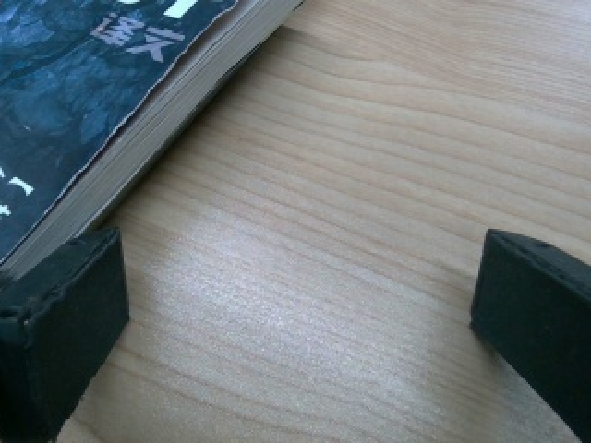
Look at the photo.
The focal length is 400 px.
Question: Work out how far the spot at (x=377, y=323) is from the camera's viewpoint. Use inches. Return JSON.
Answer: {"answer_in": 4.0}

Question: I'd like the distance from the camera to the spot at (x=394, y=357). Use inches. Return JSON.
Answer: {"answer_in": 3.8}

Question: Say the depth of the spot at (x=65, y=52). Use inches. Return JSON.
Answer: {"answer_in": 3.9}

